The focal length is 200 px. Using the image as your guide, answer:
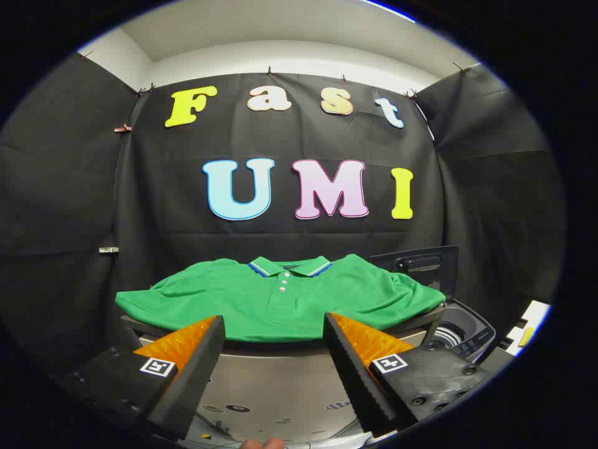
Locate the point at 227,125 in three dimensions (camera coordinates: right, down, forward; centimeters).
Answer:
(-33.3, -57.1, 85.3)

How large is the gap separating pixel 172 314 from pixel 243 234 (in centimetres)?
70.1

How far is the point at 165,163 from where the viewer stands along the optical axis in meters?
0.783

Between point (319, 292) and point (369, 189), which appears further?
point (369, 189)

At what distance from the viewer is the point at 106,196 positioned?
0.640m

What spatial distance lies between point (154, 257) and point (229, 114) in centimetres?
90.1

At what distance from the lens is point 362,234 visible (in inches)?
38.29

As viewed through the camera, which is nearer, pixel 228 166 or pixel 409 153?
pixel 228 166

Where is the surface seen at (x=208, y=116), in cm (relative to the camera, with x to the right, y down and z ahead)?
(-43.4, -64.5, 82.9)

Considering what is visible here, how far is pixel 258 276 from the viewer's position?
347 mm

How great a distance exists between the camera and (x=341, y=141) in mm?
971

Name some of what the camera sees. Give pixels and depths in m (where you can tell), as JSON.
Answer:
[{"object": "table", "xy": [281, 342]}, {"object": "washing machine", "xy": [462, 333]}, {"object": "green polo shirt", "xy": [278, 297], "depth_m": 0.263}]

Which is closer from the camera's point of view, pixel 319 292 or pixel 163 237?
pixel 319 292

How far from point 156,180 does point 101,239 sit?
43.0cm

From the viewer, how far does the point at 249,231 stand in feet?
2.876

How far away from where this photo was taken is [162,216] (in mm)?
788

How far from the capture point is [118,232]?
69.4cm

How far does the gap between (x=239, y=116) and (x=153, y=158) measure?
49.7 cm
